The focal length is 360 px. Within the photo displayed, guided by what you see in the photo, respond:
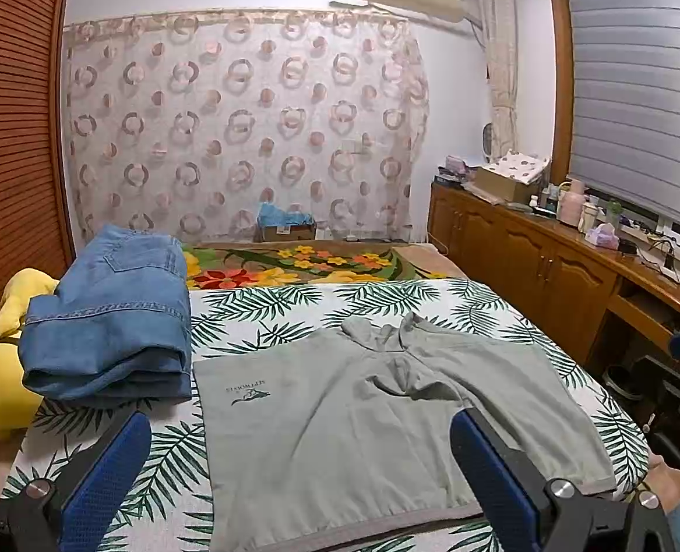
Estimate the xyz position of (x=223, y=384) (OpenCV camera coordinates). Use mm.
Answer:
(-113, 106, 330)

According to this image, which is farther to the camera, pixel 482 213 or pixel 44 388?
pixel 482 213

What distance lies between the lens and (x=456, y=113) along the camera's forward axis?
2139 millimetres

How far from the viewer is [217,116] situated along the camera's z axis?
181.5 centimetres

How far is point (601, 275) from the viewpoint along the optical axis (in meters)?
1.131

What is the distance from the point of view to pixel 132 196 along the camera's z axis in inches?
72.15

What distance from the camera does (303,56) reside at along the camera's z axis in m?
1.806

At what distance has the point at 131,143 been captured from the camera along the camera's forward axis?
5.641ft

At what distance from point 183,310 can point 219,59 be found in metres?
1.914

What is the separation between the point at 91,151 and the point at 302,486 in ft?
7.181

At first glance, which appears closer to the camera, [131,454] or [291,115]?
[131,454]

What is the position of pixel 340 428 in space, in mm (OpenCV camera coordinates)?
(2, 131, 294)

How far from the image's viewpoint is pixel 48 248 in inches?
35.04

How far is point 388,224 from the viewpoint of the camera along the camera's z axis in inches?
89.83

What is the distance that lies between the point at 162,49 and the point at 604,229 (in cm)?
235.7

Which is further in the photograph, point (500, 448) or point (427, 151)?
point (427, 151)

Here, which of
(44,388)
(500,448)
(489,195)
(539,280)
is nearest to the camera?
(500,448)

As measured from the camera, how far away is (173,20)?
151.3 cm

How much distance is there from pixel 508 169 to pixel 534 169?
14.7 cm

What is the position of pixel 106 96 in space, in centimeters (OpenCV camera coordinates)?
(-127.2, -107.4, 156.3)

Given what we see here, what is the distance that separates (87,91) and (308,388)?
85.86 inches

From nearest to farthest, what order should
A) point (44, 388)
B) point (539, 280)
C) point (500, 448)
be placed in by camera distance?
point (500, 448)
point (44, 388)
point (539, 280)

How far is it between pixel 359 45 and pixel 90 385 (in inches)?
86.84
